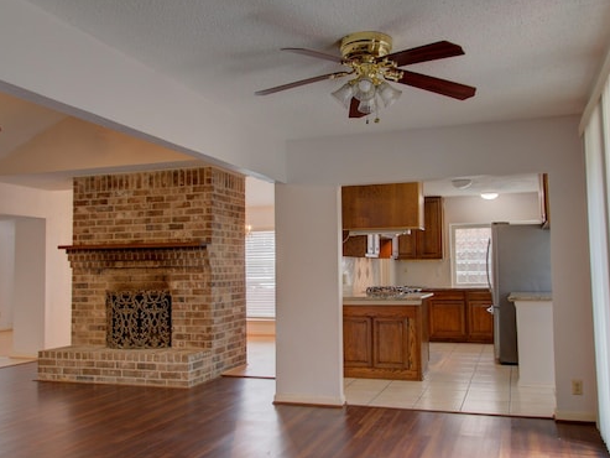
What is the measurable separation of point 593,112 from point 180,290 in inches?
182

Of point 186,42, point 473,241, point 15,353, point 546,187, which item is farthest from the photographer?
point 473,241

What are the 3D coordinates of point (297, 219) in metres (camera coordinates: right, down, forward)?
(-0.07, -0.08, 5.18)

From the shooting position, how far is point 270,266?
10259 mm

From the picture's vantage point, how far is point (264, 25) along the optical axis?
9.06 feet

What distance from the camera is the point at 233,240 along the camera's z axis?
6911 millimetres

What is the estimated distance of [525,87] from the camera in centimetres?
374

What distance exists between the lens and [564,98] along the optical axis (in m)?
3.98

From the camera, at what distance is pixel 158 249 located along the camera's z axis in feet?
21.2

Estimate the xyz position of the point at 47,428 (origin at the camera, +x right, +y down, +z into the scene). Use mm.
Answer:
(-1999, 1553, 4434)

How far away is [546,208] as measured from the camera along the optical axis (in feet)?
18.4

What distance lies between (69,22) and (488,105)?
2.85 metres

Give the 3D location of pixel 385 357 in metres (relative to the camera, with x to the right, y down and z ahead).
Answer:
(0.85, 1.36, 6.00)

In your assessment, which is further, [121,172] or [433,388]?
[121,172]

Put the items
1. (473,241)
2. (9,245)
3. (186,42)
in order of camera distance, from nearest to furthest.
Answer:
(186,42)
(473,241)
(9,245)

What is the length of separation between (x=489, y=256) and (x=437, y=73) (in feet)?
18.1

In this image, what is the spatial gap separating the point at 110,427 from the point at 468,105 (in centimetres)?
366

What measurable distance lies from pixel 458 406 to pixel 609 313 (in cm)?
191

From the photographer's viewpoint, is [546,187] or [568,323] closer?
[568,323]

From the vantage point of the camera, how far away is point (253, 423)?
4430 millimetres

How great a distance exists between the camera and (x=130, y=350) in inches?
251

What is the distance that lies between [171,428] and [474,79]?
11.0 ft

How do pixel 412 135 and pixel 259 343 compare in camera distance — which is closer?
pixel 412 135
